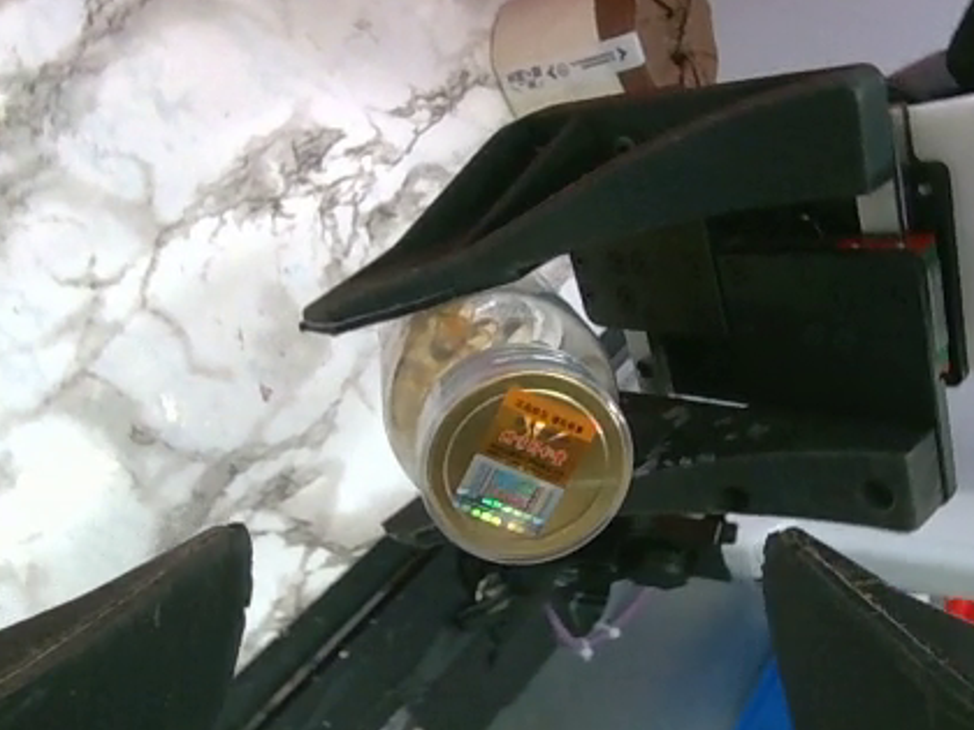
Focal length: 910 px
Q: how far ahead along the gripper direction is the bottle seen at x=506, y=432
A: About 2.2 cm
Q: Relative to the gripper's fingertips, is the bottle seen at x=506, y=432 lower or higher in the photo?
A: Higher
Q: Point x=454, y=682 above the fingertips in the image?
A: No
